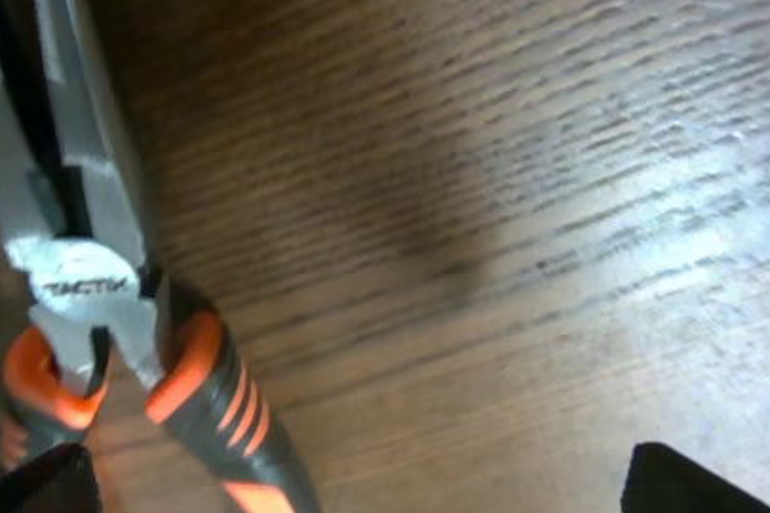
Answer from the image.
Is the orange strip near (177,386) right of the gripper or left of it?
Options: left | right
left
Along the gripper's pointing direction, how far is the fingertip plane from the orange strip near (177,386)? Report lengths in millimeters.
11 mm
